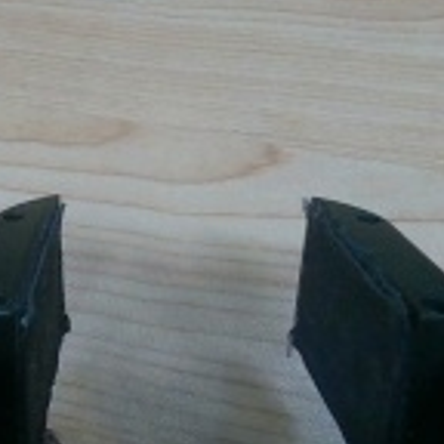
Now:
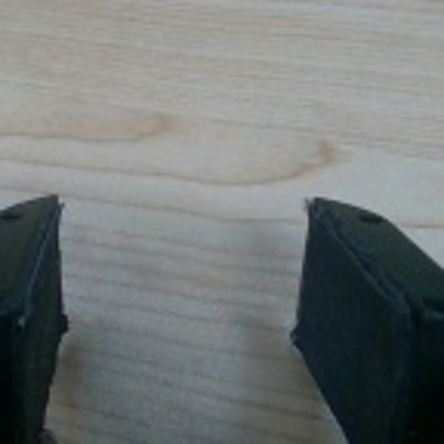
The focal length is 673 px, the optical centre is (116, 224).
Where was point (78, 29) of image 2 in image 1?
[50, 44]
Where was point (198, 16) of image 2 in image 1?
[160, 33]
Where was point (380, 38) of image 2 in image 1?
[325, 53]
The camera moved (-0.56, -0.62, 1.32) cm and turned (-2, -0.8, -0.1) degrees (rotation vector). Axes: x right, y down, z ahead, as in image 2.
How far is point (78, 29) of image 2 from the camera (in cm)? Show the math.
Same point in image 1: (50, 44)
Lens distortion: small
With the camera's turn undone = (50, 44) rotated by (2, 0.8, 0.1) degrees = (59, 19)
Shift in x = 59 - 78 = -19 px
Pixels from centre = 59 - 116 = -57 px
Depth = (focal length * move right - pixels from centre * move ahead) / shift = (673 * (-0.56) - (-57) * 1.32) / (-19) = (-376.88 - (-75.24)) / (-19) = -301.64 / (-19) = 15.9 cm
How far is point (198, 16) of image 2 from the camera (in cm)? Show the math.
Same point in image 1: (160, 33)
Lens distortion: small
With the camera's turn undone = (160, 33) rotated by (2, 0.8, 0.1) degrees = (170, 7)
Shift in x = 170 - 198 = -28 px
Pixels from centre = 170 - 116 = 54 px
Depth = (focal length * move right - pixels from centre * move ahead) / shift = (673 * (-0.56) - 54 * 1.32) / (-28) = (-376.88 - 71.28) / (-28) = -448.16 / (-28) = 16.0 cm
